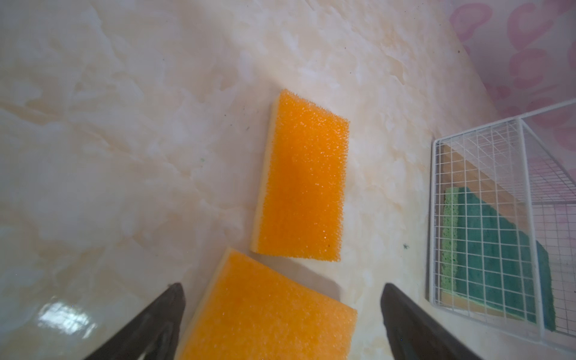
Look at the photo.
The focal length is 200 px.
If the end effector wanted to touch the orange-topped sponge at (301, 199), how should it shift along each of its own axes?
2 centimetres to the right, 1 centimetre up and 7 centimetres forward
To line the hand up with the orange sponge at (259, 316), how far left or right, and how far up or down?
1 centimetre to the left and 4 centimetres down
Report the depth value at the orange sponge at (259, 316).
13 centimetres
